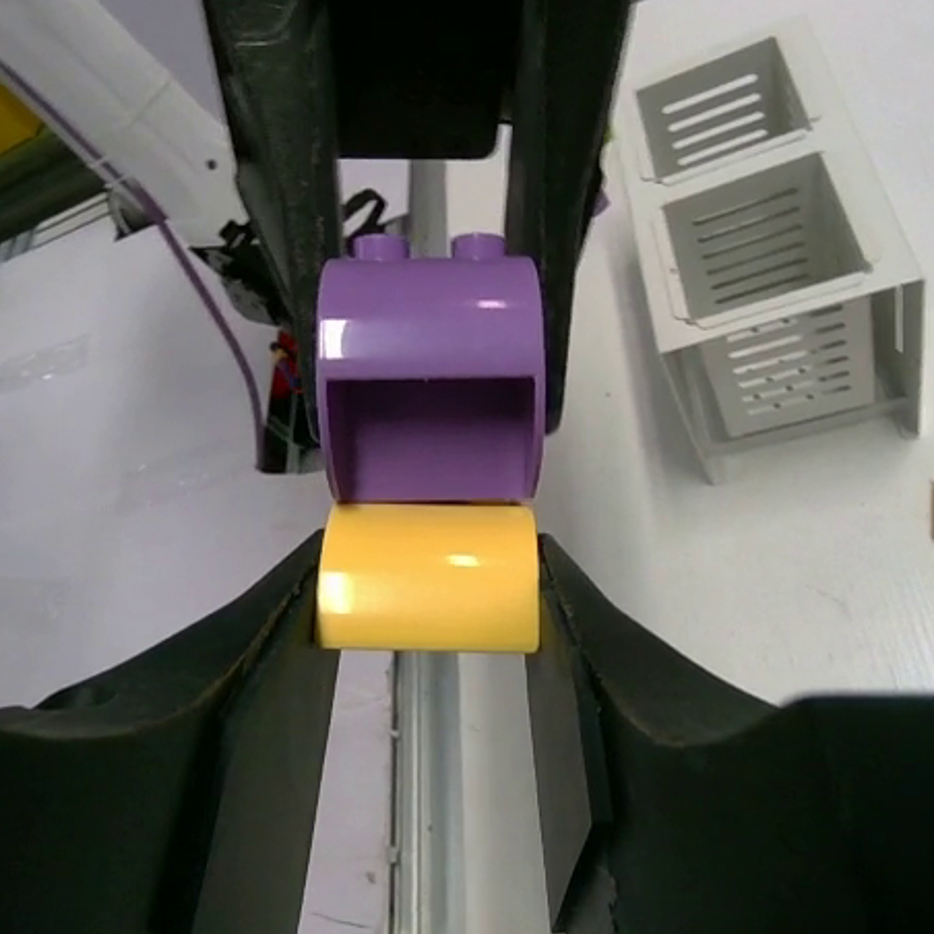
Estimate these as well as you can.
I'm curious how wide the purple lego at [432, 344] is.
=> The estimated width of the purple lego at [432, 344] is 1.3 inches.
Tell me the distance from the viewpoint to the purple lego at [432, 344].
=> From the lens, the purple lego at [432, 344] is about 4.4 inches away.
